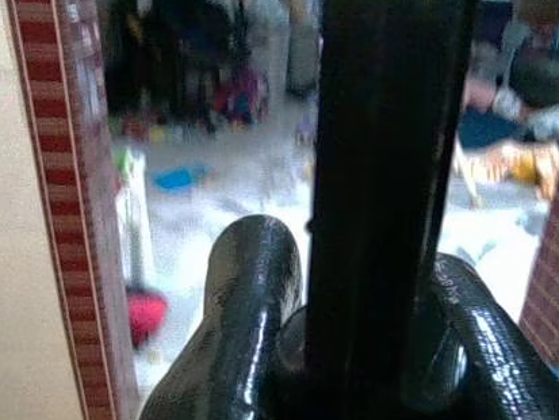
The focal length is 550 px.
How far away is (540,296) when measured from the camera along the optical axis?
1.106 meters

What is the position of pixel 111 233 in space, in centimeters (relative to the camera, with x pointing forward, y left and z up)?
(97.3, 28.8, -4.2)

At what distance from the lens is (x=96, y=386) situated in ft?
3.186

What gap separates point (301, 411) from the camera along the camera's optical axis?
0.060 m

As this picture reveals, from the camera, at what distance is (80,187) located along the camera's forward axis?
820 millimetres

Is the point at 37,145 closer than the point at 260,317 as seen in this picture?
No

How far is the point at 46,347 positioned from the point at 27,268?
0.152m

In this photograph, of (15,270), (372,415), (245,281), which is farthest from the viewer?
(15,270)

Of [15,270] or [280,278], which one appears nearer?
[280,278]

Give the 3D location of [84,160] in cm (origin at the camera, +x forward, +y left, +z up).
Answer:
(81.1, 27.6, 6.9)

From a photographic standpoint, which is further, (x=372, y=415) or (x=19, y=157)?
(x=19, y=157)

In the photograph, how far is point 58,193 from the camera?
2.693 feet

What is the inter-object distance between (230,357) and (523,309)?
1.247 meters

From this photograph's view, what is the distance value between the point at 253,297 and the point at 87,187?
802 millimetres

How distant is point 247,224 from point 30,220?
0.828m

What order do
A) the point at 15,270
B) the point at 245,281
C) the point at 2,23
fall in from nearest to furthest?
1. the point at 245,281
2. the point at 2,23
3. the point at 15,270

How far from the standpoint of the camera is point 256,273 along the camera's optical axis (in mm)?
79

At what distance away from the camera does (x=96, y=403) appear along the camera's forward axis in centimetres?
98.7

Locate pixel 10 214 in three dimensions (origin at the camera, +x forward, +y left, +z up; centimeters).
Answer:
(83.9, 39.6, -0.8)

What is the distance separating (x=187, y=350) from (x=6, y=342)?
993mm

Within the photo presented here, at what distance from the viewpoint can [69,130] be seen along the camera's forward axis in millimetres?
784

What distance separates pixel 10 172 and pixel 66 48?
0.201 m

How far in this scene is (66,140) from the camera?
78.9 cm
